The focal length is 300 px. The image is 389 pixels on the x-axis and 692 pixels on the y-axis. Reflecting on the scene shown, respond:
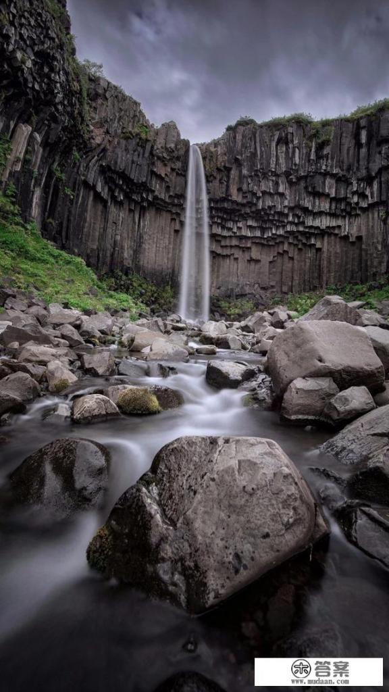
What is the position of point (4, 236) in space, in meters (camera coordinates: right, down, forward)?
(-8.44, -4.87, 13.23)

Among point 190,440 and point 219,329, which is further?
point 219,329

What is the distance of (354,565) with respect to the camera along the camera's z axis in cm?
177

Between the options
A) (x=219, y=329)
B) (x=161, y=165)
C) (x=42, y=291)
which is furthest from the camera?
(x=161, y=165)

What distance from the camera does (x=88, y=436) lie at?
327 centimetres

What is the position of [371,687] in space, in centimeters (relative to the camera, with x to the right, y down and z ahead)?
(76, 146, 128)

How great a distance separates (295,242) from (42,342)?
87.5 feet

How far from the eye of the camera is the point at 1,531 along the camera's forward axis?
2.00 m

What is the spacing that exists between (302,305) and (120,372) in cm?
2236

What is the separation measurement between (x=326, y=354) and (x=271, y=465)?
7.90ft

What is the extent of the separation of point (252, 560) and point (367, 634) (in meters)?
0.60

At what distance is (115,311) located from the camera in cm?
1484

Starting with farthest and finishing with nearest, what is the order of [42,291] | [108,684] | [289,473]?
[42,291] > [289,473] > [108,684]

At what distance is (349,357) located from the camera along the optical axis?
3.83 metres

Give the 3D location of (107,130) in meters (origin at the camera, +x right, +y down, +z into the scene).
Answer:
(-5.87, -14.61, 20.17)

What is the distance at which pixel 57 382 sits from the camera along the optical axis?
4.57 metres

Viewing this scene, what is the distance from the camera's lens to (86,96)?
18.8 metres

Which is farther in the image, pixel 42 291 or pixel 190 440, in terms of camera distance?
pixel 42 291

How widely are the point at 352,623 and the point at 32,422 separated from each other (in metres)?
3.53

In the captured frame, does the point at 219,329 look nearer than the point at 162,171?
Yes

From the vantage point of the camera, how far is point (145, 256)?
24453 millimetres

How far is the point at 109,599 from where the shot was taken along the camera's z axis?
159 cm

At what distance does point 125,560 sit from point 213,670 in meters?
0.64
